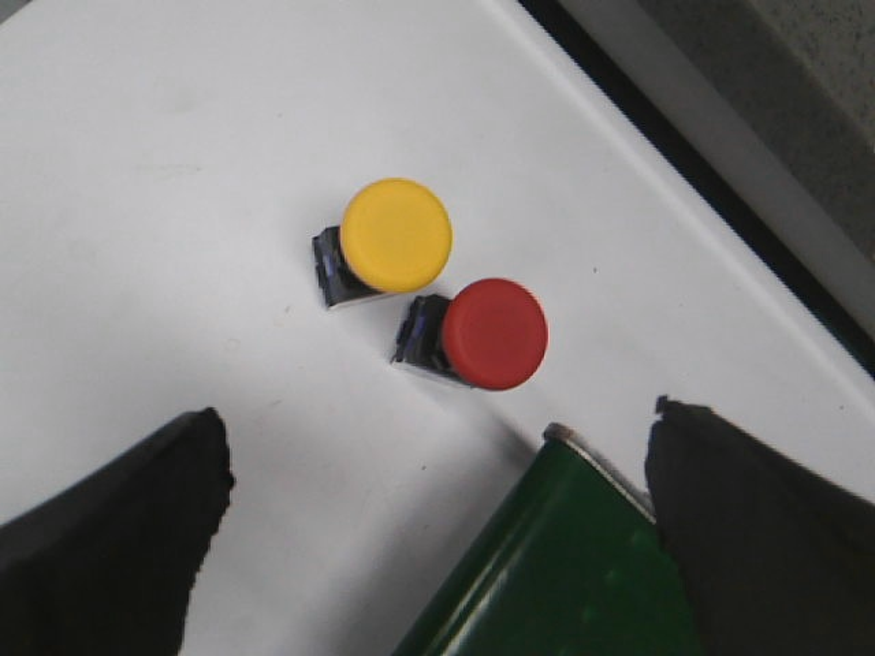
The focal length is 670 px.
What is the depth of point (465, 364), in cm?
22.2
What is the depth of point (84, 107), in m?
0.27
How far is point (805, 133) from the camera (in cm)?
27.8
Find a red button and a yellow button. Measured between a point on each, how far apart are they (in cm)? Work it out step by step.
Red button: at (494, 334), depth ≈ 22.7 cm
Yellow button: at (397, 231), depth ≈ 22.1 cm
Offset across the image ≈ 4.7 cm
Depth offset = 22.7 − 22.1 = 0.6 cm
Distance = √(offset across the image² + depth offset²) = √(4.7² + 0.6²) = 4.7 cm
